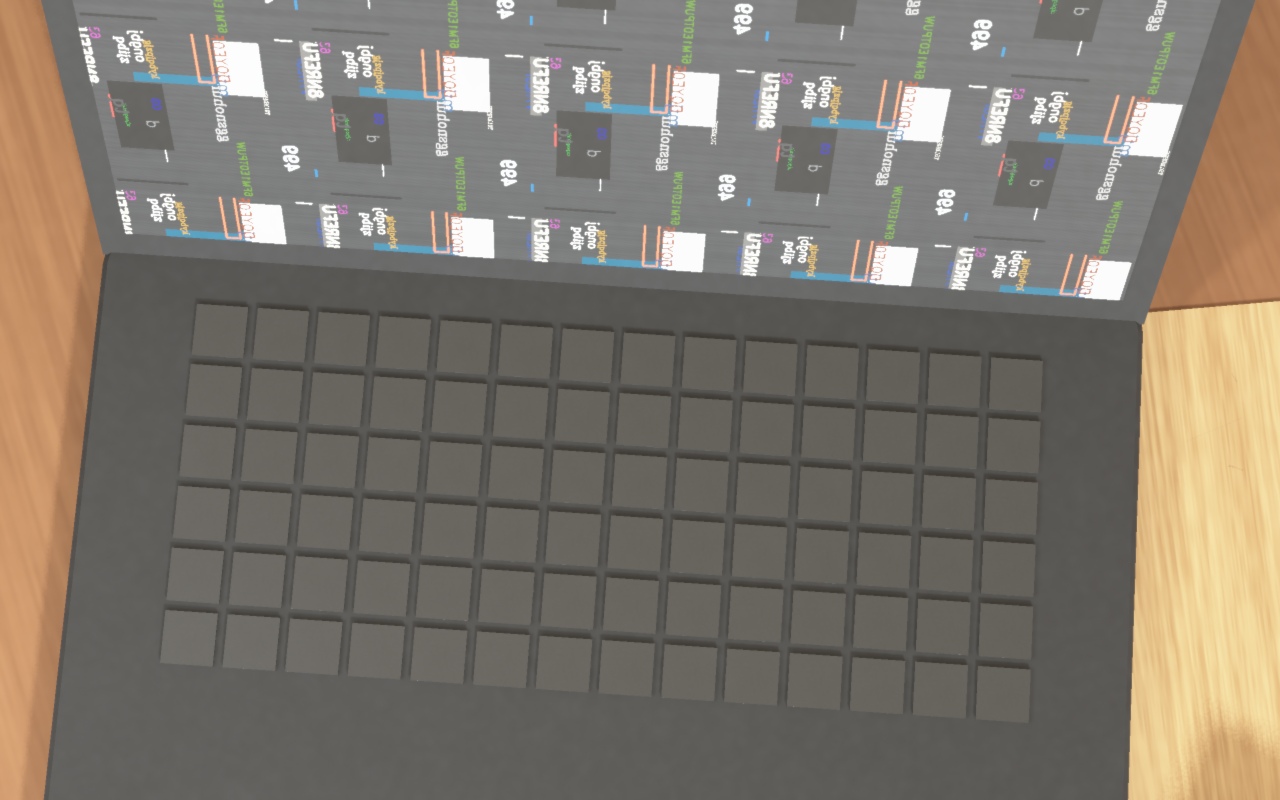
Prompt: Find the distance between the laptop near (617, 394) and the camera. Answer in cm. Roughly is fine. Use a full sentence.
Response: The laptop near (617, 394) has a depth from the camera of 64 cm.

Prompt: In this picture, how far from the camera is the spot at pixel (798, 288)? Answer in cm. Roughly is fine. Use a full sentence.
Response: From the look of it, the spot at pixel (798, 288) is 64 cm from the camera.

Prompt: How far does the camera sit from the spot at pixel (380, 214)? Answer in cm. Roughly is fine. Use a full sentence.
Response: The z-distance from the camera to the spot at pixel (380, 214) is 62 cm.

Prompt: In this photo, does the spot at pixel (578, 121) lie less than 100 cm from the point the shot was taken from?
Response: yep

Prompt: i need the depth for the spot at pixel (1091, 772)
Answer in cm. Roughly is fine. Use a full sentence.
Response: The camera is separated from the spot at pixel (1091, 772) by 62 cm.

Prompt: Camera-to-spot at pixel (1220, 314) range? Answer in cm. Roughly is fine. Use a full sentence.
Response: The range from the camera to the spot at pixel (1220, 314) is 66 cm.

